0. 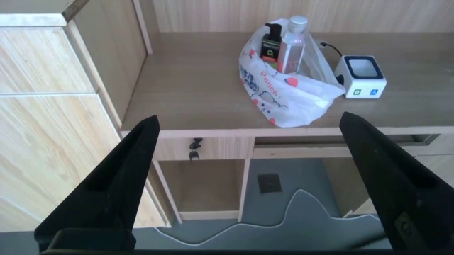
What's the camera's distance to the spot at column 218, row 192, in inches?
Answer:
Approx. 39 in.
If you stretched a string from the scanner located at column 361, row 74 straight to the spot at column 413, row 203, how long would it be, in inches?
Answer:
Approx. 23 in.
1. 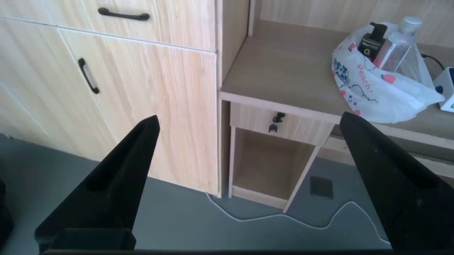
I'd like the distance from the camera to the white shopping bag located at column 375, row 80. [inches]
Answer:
Approx. 20 in.
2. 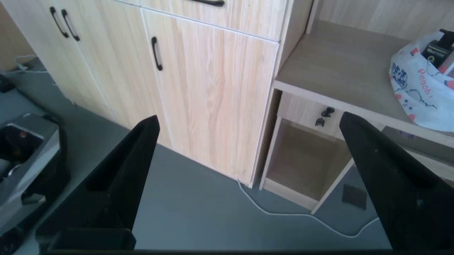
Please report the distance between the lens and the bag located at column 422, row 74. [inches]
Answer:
Approx. 21 in.
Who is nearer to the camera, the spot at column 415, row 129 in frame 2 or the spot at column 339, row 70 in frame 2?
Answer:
The spot at column 415, row 129 in frame 2.
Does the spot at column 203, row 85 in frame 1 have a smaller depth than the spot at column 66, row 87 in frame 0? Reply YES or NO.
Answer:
NO.
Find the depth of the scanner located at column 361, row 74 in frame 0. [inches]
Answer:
Approx. 23 in.
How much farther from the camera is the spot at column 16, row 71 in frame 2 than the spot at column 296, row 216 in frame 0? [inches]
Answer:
22 in.
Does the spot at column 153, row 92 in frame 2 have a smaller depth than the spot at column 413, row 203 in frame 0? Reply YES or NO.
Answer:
NO.
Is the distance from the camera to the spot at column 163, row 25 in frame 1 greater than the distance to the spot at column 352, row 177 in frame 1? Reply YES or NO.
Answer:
NO.
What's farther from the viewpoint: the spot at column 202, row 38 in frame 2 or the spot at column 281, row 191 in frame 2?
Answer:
The spot at column 281, row 191 in frame 2.
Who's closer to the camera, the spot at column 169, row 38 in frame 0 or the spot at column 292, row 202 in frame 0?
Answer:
The spot at column 169, row 38 in frame 0.
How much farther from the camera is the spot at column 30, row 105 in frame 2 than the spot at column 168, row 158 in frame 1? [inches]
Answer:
21 in.
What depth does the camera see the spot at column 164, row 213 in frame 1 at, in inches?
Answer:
Approx. 41 in.
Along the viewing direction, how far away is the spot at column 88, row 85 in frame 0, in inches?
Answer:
Approx. 16 in.
